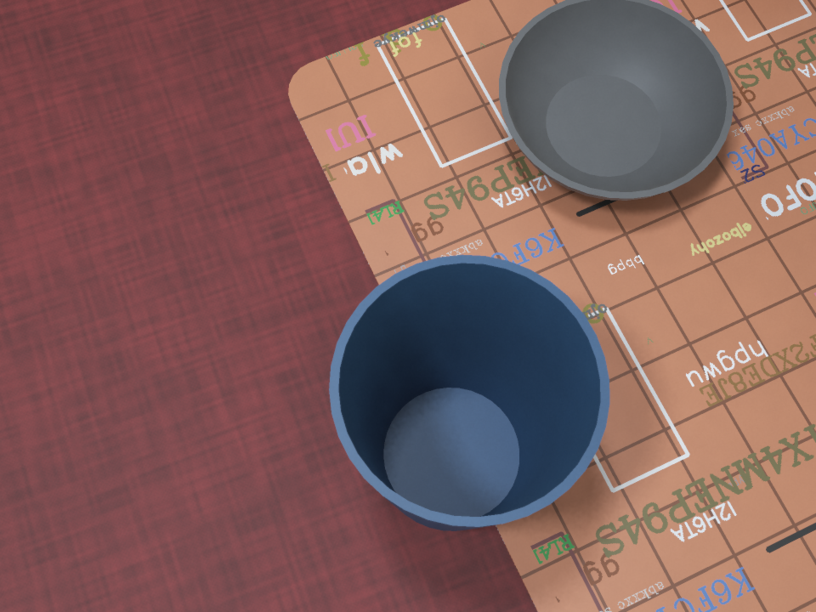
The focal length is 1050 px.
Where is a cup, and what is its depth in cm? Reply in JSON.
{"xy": [469, 392], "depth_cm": 44.3}
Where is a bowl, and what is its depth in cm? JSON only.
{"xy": [615, 97], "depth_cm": 49.2}
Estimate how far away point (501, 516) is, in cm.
31.9
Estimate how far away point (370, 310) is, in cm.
34.4
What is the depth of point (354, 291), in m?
0.463
